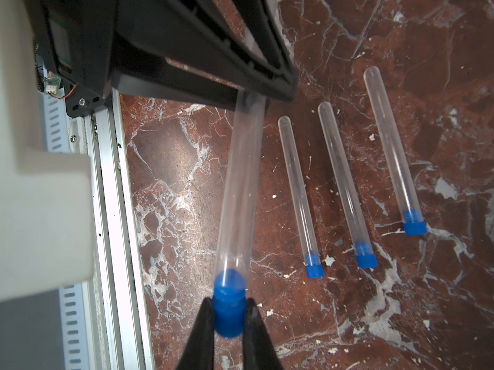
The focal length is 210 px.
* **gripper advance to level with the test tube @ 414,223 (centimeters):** 9.6
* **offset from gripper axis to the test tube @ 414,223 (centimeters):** 17.0 to the right and 2.5 down
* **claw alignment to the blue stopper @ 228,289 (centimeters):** 0.0 to the right and 1.5 up
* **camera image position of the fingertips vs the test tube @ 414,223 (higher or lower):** lower
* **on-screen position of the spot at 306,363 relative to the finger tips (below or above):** below
